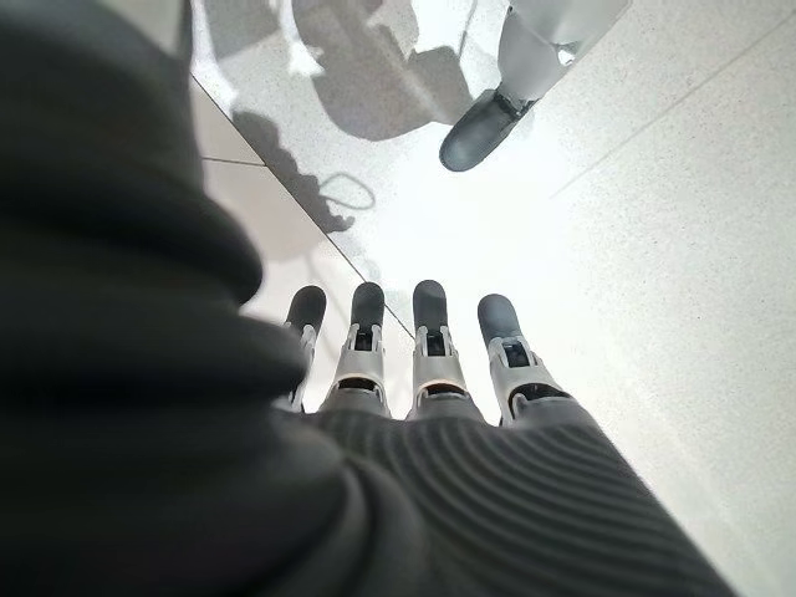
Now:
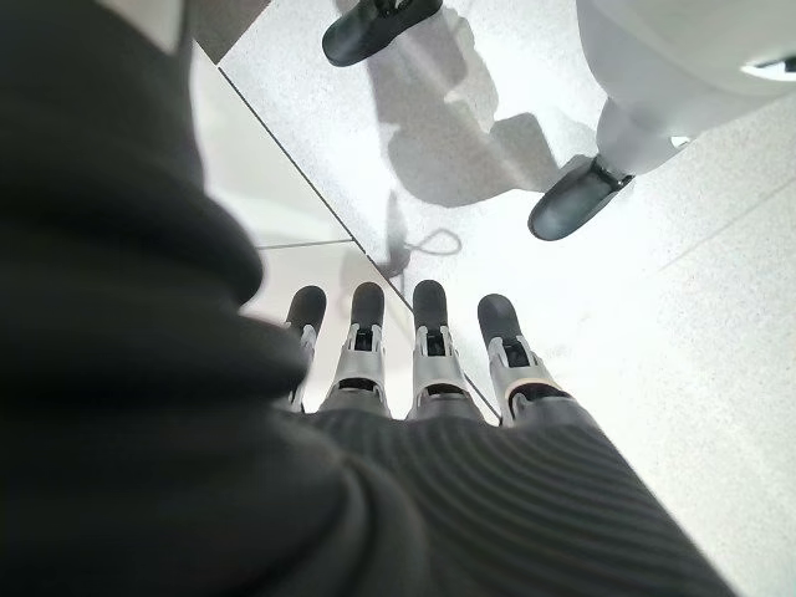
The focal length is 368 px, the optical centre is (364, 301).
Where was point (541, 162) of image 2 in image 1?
[453, 91]
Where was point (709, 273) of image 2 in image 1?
[588, 200]
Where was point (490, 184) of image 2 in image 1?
[405, 112]
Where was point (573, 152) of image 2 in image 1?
[480, 82]
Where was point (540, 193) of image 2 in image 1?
[450, 125]
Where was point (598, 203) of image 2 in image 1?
[500, 133]
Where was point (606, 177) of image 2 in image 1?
[506, 107]
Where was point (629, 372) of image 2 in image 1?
[523, 291]
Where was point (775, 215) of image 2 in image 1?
[643, 148]
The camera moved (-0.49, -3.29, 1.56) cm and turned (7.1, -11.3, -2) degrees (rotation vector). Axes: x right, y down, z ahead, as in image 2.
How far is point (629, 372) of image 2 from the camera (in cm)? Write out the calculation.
In image 1: (523, 291)
Lens distortion: small
Corrected for the turn = (523, 291) rotated by (-7.1, 11.3, 2) degrees = (619, 346)
Parallax in y = 346 − 372 = -26 px
Pixels from centre = 346 − 301 = 45 px
Depth = (focal length × move down − pixels from centre × move ahead) ÷ parallax = (368 × (-3.29) − 45 × 1.56) ÷ (-26) = (-1210.72 − 70.2) ÷ (-26) = -1280.92 ÷ (-26) = 49.3 cm
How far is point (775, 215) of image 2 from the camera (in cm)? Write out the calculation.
In image 1: (643, 148)
Lens distortion: too large to triangulate
Depth by eye ≈ 41.1 cm
